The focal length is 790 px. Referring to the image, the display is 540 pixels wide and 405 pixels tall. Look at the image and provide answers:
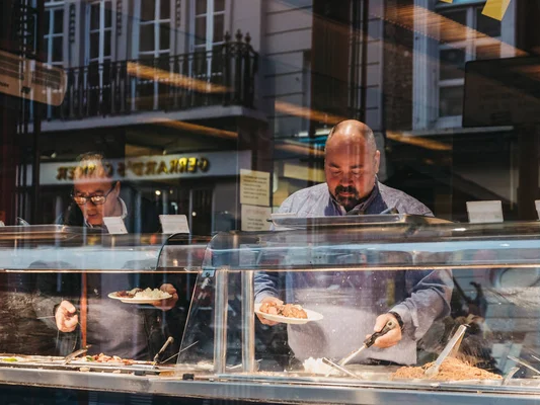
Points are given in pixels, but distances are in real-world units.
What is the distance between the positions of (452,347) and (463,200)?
4711 millimetres

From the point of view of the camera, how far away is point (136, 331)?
3389mm

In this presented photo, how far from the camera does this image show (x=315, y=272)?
2848mm

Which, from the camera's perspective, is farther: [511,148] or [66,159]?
[66,159]

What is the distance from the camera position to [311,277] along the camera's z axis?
287 cm

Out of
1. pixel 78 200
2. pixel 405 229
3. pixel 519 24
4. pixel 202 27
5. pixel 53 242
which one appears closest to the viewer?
pixel 405 229

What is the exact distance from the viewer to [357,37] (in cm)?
782

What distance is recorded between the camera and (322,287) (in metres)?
2.95

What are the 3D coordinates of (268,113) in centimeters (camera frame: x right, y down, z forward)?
(-1, -96, 855)

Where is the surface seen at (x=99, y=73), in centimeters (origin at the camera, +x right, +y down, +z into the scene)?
(-192, -145, 886)

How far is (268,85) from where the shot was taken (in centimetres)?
861

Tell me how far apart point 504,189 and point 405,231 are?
194 inches

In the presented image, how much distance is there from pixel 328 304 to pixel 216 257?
19.8 inches

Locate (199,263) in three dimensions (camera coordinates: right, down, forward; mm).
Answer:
(-256, 221, 2838)

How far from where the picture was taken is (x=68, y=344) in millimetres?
3452

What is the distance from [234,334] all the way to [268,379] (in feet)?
0.77

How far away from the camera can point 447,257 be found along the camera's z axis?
246 centimetres

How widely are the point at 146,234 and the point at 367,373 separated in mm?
1045

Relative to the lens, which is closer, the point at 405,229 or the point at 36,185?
the point at 405,229

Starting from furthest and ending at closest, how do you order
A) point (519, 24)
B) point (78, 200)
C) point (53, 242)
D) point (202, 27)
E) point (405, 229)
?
point (202, 27), point (519, 24), point (78, 200), point (53, 242), point (405, 229)

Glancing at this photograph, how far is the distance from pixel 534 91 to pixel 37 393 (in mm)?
4855

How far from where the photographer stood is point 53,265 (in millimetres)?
3198

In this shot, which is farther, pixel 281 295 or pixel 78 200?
pixel 78 200
